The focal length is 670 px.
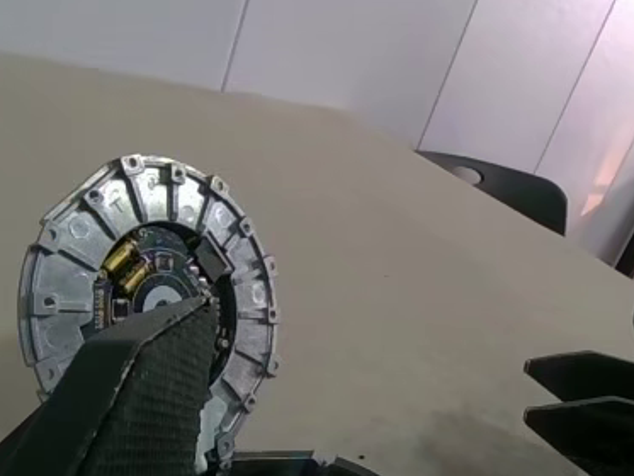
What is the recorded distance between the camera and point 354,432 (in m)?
0.283

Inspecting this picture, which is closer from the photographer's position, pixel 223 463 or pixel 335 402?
pixel 223 463

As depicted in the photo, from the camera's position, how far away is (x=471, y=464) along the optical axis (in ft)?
0.943

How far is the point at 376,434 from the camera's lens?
0.940 ft

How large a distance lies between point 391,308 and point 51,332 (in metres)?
0.265

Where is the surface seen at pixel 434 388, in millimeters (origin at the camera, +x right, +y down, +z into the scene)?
(61, 78, 336)

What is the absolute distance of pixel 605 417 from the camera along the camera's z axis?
213 mm

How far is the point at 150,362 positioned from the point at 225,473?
0.136 m

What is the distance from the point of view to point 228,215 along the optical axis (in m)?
0.223

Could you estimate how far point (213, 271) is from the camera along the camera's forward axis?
218mm

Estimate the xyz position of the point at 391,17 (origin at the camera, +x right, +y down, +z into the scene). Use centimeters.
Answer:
(10.4, -29.8, 89.8)

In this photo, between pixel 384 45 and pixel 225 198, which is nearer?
pixel 225 198

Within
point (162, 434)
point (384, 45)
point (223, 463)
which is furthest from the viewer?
point (384, 45)

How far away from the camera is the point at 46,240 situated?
0.170 metres

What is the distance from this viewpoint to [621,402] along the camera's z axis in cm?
21.5

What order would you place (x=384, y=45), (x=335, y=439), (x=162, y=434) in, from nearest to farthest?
(x=162, y=434)
(x=335, y=439)
(x=384, y=45)

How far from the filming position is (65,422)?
6.8 cm

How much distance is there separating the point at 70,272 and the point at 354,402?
16.7 cm

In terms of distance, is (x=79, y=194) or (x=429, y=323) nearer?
(x=79, y=194)

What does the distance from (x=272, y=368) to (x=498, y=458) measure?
0.453 ft

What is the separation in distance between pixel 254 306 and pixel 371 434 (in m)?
0.097

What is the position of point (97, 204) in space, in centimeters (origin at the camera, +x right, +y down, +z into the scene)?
(-5.8, -0.9, 18.3)
